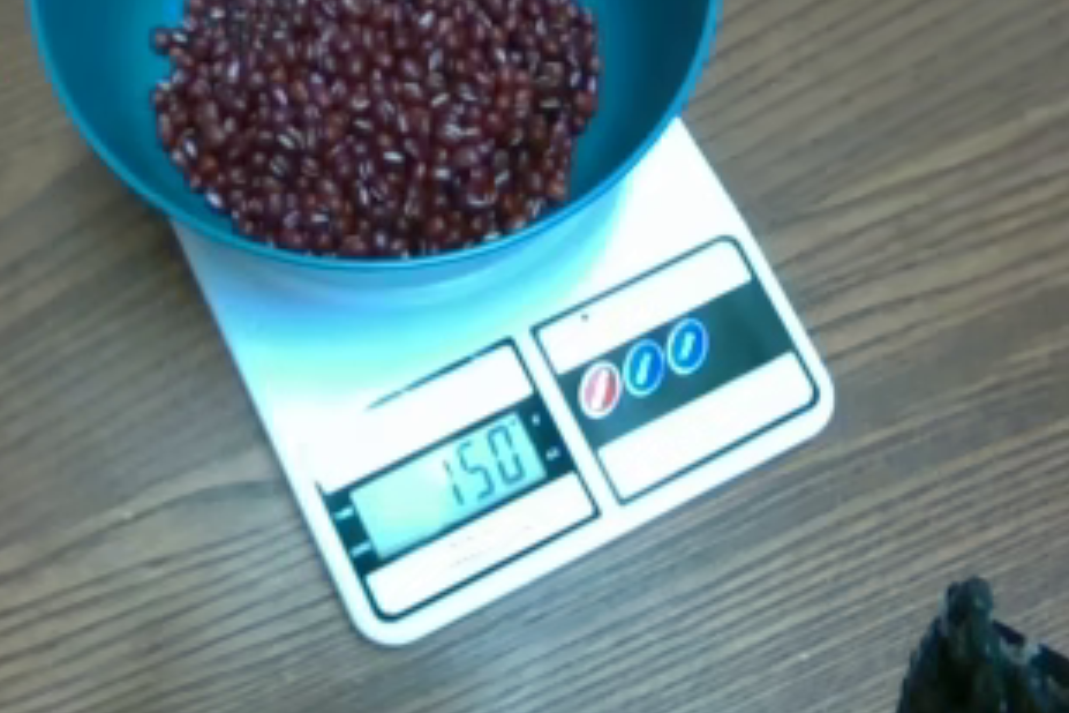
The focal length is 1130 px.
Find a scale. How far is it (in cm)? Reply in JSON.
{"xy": [517, 399], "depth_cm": 32.0}
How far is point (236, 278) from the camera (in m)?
0.331
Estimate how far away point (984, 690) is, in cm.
8.7
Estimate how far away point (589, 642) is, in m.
0.317
